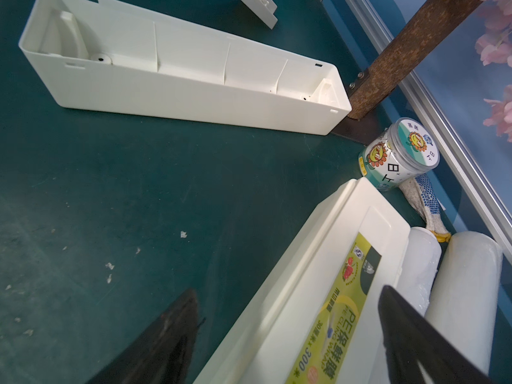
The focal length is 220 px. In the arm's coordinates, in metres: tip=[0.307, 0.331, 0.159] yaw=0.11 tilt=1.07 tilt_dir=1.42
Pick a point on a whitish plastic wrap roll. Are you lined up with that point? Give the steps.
Whitish plastic wrap roll: at (461, 309)
Spot straight below the gripper: (221, 314)
Error right in the image ≈ 0.289 m
Error up in the image ≈ 0.007 m
Image right, in the arm's axes = (cos(yaw), sin(yaw)) = (cos(0.11), sin(0.11)) = (0.994, 0.110)
Image up, in the arm's axes = (-sin(yaw), cos(yaw)) = (-0.110, 0.994)
Move = error right × image right + error up × image up = 0.289 × (0.994, 0.110) + 0.007 × (-0.110, 0.994) = (0.286, 0.039) m
New position = tip + move = (0.307, 0.331) + (0.286, 0.039) = (0.593, 0.370) m
Length of the move = √(0.286² + 0.039²) = 0.289 m
Lined up (within 0.02 m)? 0.289 ≥ 0.02, so no
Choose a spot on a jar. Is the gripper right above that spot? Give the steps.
Jar: at (402, 155)
Spot straight below the gripper: (221, 314)
Error right in the image ≈ 0.208 m
Error up in the image ≈ 0.184 m
Image right, in the arm's axes = (cos(yaw), sin(yaw)) = (cos(0.11), sin(0.11)) = (0.994, 0.110)
Image up, in the arm's axes = (-sin(yaw), cos(yaw)) = (-0.110, 0.994)
Move = error right × image right + error up × image up = 0.208 × (0.994, 0.110) + 0.184 × (-0.110, 0.994) = (0.187, 0.206) m
New position = tip + move = (0.307, 0.331) + (0.187, 0.206) = (0.494, 0.537) m
Length of the move = √(0.187² + 0.206²) = 0.278 m
Lined up (within 0.02 m)? 0.278 ≥ 0.02, so no
